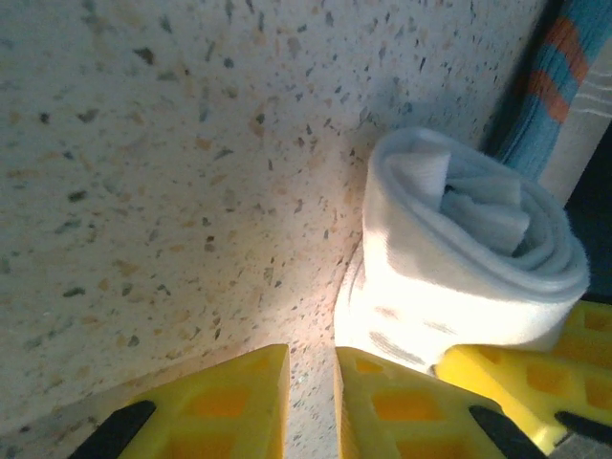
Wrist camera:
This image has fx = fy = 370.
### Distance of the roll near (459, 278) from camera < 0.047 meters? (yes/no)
No

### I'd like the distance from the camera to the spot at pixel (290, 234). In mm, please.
~90 millimeters

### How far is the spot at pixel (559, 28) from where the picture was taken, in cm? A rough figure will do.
~14 centimeters

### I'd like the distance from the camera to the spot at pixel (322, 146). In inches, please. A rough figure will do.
~3 inches

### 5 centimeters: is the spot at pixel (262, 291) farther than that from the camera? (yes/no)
Yes

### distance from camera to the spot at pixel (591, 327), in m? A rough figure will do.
~0.11 meters

